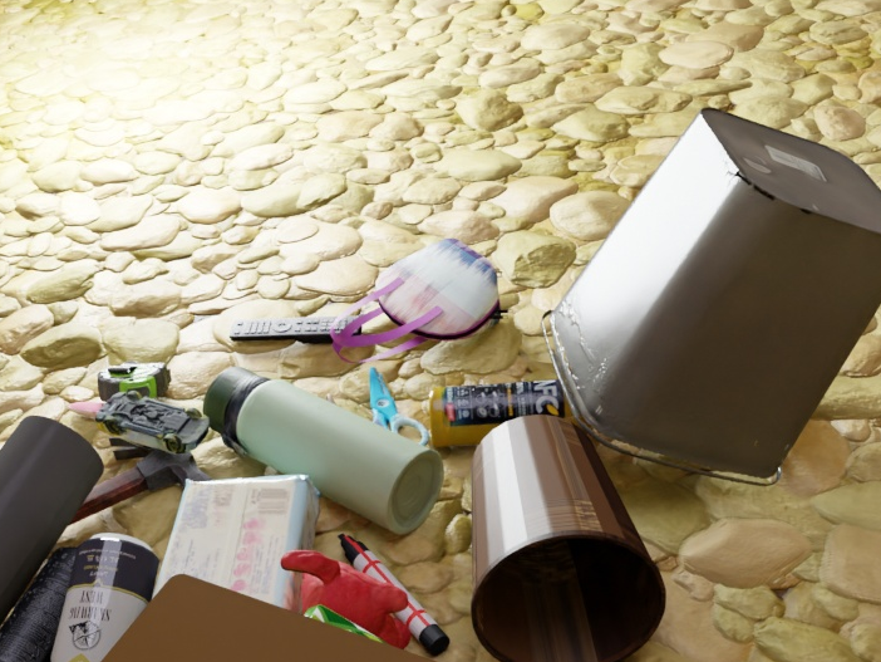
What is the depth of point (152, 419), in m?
1.026
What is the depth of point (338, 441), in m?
0.963
